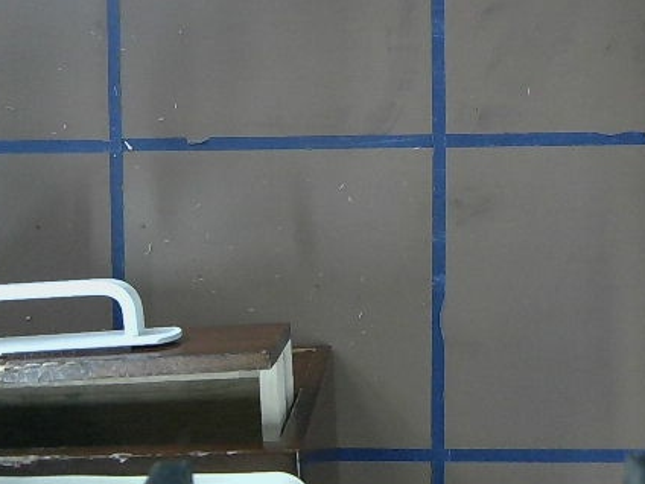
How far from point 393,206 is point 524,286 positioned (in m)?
0.116

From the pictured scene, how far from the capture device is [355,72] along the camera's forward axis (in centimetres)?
52.3

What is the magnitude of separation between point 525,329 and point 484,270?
55 millimetres

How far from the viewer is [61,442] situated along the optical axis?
42.6cm

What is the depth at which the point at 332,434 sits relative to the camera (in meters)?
0.547

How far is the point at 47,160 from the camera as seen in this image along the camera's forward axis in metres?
0.545

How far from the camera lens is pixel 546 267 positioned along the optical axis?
1.721 feet

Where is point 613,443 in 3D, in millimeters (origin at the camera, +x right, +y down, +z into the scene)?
(221, 153, 532)

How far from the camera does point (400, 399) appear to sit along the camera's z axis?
54.1cm

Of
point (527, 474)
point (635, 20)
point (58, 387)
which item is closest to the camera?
point (58, 387)

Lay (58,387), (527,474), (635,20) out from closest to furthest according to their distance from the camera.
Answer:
(58,387) → (635,20) → (527,474)

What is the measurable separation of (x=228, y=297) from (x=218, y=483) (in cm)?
23.0

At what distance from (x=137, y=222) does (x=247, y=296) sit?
0.100 metres

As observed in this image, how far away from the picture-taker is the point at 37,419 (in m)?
0.426

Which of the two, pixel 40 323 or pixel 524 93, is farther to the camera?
pixel 40 323

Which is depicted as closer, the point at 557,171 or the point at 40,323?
the point at 557,171

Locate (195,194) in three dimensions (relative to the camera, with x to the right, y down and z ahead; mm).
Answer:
(-96, -36, 539)

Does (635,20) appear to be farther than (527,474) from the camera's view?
No

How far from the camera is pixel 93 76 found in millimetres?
537

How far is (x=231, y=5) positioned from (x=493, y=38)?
0.196 metres

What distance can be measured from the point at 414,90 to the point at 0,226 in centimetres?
33.2

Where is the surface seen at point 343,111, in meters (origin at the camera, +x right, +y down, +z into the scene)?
(0.015, -0.097, 0.526)

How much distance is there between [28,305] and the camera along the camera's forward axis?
556 mm
